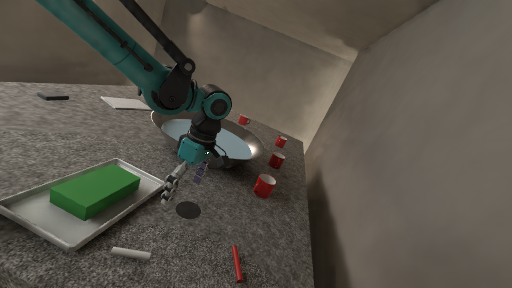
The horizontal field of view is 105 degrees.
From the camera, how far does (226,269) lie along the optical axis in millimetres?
635

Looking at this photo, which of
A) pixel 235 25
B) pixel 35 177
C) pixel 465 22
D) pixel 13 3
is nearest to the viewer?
pixel 35 177

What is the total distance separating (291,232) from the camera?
0.921 m

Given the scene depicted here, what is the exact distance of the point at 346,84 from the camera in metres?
3.111

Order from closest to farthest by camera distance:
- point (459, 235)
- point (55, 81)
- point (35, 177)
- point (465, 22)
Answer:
point (459, 235), point (35, 177), point (465, 22), point (55, 81)

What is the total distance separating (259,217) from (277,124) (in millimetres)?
3901

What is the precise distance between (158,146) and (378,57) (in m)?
2.371

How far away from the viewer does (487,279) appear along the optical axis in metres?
0.497

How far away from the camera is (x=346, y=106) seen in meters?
2.523

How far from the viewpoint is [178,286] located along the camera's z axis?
53.8cm

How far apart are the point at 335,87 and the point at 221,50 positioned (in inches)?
106.22

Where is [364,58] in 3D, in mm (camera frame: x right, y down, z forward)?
(1514, -1193, 2748)

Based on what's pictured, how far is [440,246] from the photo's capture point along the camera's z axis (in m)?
0.642

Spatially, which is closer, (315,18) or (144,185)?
(144,185)

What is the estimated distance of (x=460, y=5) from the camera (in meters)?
1.134

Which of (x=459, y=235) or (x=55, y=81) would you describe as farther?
(x=55, y=81)

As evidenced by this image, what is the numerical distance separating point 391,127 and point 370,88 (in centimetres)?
87.9

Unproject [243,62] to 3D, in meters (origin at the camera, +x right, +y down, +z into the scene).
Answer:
(-0.286, -1.868, 4.513)

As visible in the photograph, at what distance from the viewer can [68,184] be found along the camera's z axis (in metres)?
0.619

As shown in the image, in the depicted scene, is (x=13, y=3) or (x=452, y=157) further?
(x=13, y=3)

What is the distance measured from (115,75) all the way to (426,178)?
522.9cm

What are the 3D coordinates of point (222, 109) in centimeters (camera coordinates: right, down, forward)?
(-7.1, -7.3, 41.9)

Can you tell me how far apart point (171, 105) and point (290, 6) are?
9.673ft
